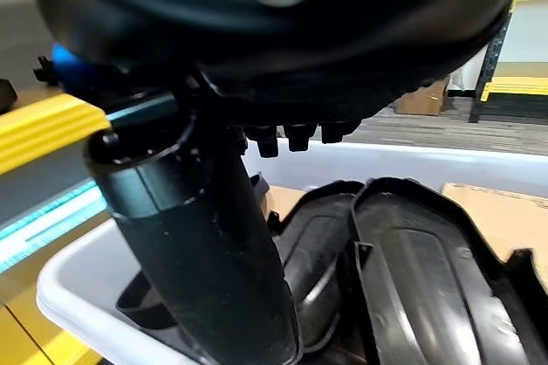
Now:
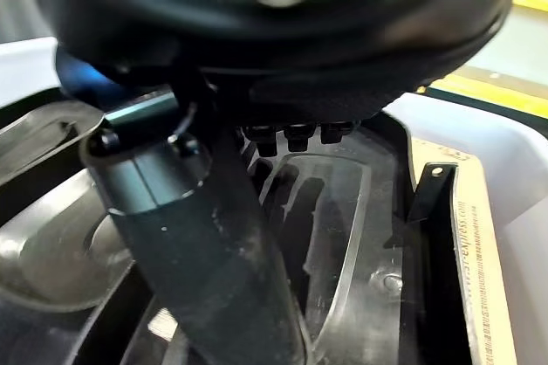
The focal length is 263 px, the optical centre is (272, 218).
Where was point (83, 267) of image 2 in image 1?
hidden
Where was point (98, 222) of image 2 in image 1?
hidden
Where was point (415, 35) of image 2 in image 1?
on the gripper
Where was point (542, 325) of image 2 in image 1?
out of view
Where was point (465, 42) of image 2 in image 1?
on the gripper
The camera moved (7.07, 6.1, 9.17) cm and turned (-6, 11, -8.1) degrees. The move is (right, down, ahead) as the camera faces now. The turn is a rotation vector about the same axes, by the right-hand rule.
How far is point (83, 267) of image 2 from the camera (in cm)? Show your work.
Same point in image 1: hidden, so can't triangulate
Depth ≈ 16.6 cm
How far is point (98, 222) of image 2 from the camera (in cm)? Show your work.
Same point in image 1: hidden, so can't triangulate
Depth ≈ 18.5 cm
